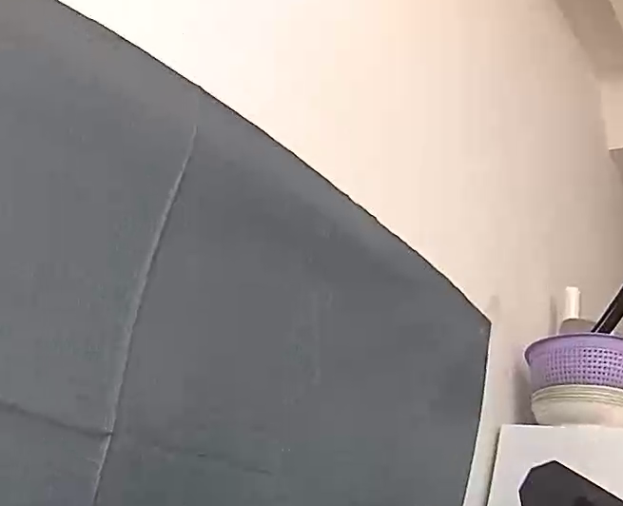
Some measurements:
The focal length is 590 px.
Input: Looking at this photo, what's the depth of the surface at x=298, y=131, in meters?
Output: I'd estimate 0.588 m.
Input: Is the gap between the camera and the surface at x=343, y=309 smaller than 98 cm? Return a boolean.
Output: true
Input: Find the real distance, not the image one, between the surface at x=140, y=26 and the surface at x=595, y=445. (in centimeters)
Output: Roughly 78.4 cm.
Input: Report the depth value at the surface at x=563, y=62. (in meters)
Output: It's roughly 1.597 m from the lens.
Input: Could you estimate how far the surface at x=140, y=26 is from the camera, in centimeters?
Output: 46.0 cm or so.
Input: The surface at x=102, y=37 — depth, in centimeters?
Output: 42.8 cm or so.
